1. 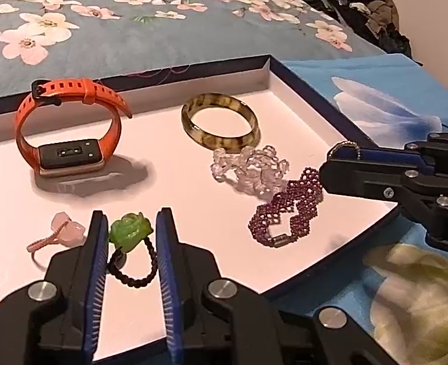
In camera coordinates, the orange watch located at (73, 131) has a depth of 244 millimeters.
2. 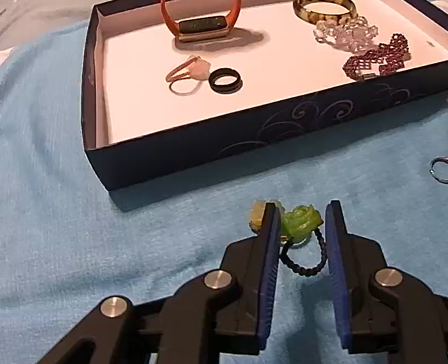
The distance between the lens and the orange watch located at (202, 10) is 295 millimeters.
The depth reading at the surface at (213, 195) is 178 millimeters.
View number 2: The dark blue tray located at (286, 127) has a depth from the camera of 187 millimeters.
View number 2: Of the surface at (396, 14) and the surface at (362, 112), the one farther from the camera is the surface at (396, 14).
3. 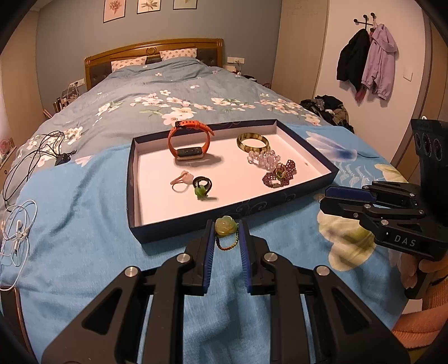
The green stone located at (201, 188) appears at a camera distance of 212 millimeters.
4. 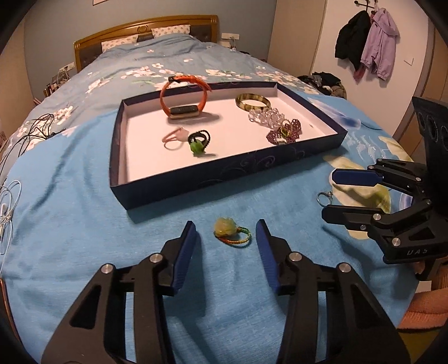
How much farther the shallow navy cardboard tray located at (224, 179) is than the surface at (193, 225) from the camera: 40 millimeters.
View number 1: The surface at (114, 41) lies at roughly 474 millimeters from the camera.
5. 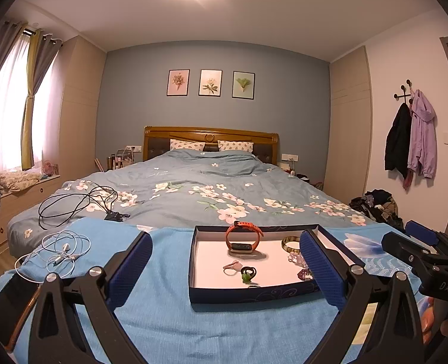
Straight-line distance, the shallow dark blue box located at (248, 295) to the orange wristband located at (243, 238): 179 millimeters.
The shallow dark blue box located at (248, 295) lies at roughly 208 millimeters from the camera.
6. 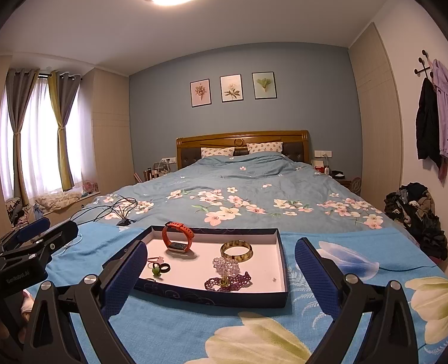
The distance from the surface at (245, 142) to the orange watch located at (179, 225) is 2073 millimeters.
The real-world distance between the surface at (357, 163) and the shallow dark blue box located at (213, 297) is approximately 2693 millimeters.
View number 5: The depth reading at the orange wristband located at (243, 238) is 385 millimeters.
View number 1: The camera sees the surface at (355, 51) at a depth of 712 millimeters.
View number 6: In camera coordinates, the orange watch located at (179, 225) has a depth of 341 millimeters.
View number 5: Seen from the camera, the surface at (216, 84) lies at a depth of 2233 millimeters.
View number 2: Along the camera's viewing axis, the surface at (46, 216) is 175 millimeters out.
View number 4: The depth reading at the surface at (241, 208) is 146 millimeters.
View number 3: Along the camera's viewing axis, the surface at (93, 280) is 115 millimeters out.
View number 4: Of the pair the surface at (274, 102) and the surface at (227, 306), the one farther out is the surface at (274, 102).
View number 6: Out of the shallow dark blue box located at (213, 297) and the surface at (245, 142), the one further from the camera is the surface at (245, 142).
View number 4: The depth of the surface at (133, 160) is 171 millimeters.
